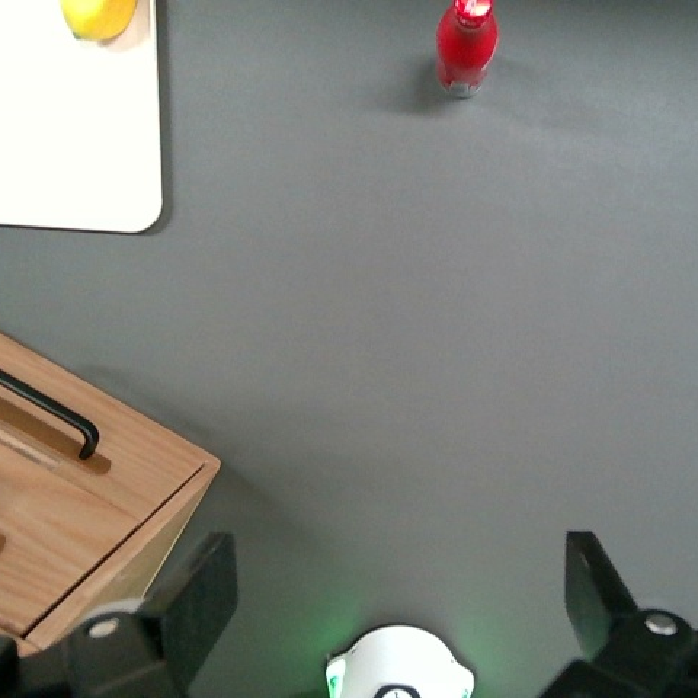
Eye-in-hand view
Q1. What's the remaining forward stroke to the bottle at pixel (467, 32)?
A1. about 30.3cm

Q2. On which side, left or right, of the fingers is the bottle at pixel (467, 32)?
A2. right

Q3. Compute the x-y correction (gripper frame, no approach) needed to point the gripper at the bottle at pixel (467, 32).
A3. right: 3.7cm; up: 25.8cm

